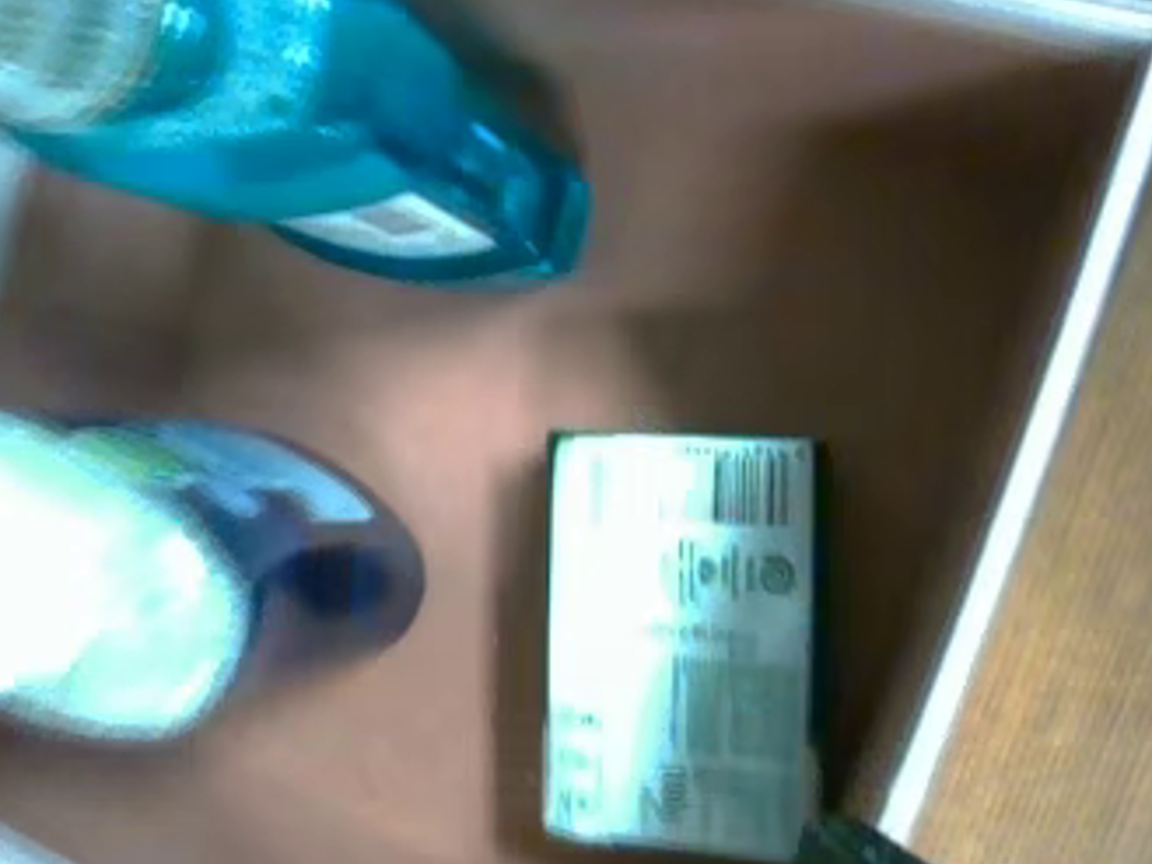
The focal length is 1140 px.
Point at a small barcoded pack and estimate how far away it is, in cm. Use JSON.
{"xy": [677, 648], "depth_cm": 23.7}
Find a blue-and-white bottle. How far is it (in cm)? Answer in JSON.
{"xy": [92, 561], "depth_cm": 18.8}
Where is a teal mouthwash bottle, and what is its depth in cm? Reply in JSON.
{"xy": [302, 106], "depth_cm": 15.0}
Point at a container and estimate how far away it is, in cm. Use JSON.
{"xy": [1038, 404], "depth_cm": 15.5}
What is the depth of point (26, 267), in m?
0.33
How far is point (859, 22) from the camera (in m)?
0.17
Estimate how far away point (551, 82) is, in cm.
26.2
